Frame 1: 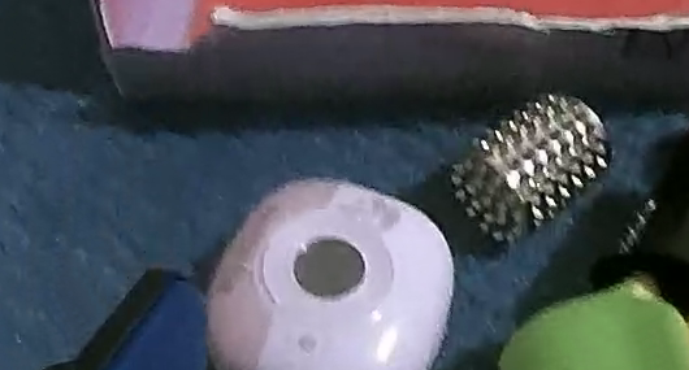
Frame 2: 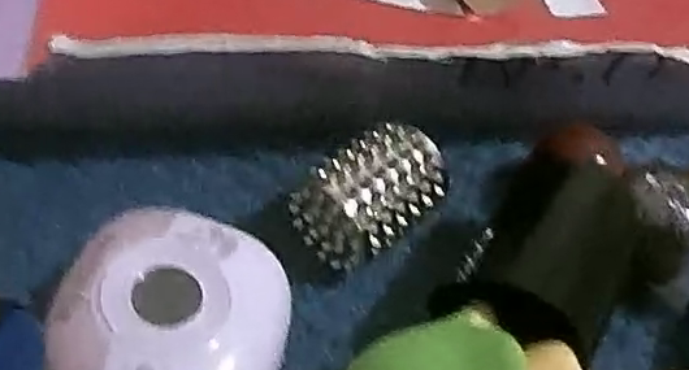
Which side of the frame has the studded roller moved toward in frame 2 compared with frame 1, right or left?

left

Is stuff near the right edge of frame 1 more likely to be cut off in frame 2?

no

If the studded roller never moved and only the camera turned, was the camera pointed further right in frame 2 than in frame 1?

yes

